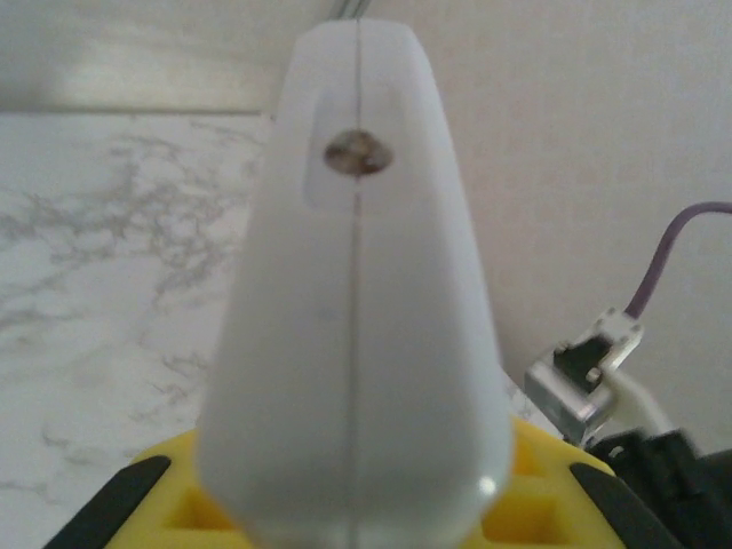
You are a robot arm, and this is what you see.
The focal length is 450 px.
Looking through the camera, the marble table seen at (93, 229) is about 43.8 centimeters away.
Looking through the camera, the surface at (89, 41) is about 49.2 centimeters away.
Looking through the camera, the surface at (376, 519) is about 4.7 centimeters away.
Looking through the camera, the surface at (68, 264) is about 40.0 centimeters away.
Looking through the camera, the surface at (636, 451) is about 17.6 centimeters away.
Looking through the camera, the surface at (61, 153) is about 47.7 centimeters away.
